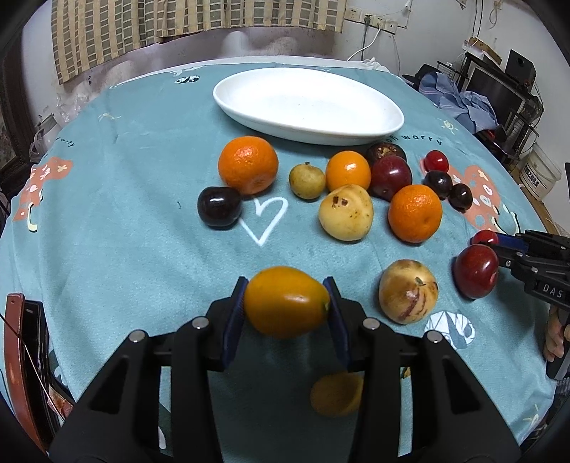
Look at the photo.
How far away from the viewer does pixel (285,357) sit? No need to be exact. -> ~10 centimetres.
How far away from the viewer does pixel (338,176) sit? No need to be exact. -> ~16 centimetres.
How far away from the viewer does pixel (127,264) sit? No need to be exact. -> ~12 centimetres.
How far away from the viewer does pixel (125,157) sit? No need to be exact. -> ~19 centimetres.
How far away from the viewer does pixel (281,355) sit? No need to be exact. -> ~10 centimetres.
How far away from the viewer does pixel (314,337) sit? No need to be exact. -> ~11 centimetres.
